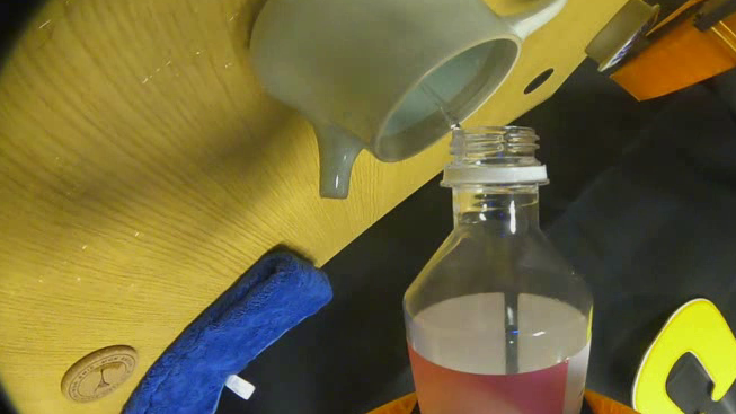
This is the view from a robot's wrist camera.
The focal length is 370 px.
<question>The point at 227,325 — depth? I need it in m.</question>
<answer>About 0.266 meters from the camera.</answer>
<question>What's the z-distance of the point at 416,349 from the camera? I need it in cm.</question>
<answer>Somewhere near 9.4 centimeters.</answer>
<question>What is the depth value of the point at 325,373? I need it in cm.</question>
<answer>The camera is 44.6 centimeters from the point at 325,373.</answer>
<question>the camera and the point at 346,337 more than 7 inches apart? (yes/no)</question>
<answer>yes</answer>
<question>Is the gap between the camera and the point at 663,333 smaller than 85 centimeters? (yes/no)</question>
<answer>yes</answer>
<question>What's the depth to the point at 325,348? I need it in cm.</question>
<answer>Close to 45.7 centimeters.</answer>
